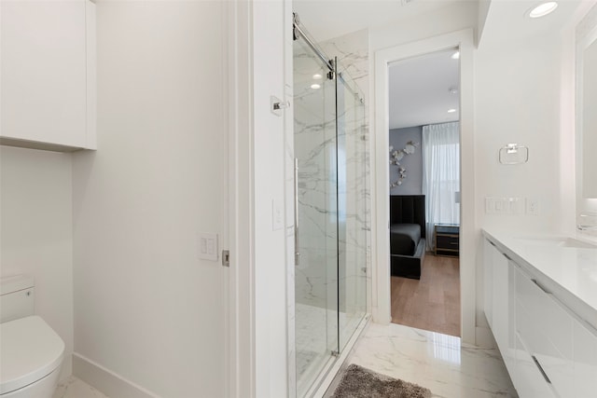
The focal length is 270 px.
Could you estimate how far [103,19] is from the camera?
156cm

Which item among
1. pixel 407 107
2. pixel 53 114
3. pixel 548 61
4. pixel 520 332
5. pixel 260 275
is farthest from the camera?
pixel 407 107

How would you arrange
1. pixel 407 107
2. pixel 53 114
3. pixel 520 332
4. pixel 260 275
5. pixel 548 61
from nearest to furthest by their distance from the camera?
1. pixel 260 275
2. pixel 520 332
3. pixel 53 114
4. pixel 548 61
5. pixel 407 107

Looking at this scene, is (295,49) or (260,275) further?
(295,49)

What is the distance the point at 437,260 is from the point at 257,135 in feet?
15.6

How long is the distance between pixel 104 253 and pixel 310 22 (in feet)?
7.62

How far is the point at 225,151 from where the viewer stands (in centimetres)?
103

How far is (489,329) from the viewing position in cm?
204

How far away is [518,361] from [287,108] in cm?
155

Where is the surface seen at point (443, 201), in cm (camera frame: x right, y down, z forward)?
(283, 5, 532)

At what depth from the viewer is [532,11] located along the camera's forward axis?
162 centimetres

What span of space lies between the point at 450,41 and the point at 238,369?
258cm

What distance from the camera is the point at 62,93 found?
148cm

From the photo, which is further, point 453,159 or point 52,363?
point 453,159

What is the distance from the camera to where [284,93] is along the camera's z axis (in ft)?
3.90

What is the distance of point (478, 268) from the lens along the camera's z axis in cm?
205

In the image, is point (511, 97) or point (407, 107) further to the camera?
point (407, 107)

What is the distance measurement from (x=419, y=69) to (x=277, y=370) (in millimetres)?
3393

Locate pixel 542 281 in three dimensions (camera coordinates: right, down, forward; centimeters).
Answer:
(88, 30, 98)

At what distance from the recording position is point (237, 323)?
1.00m

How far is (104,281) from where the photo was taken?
156 cm

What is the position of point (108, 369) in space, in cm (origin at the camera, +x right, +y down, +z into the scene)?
(-107, 96, 154)

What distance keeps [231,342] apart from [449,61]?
345cm
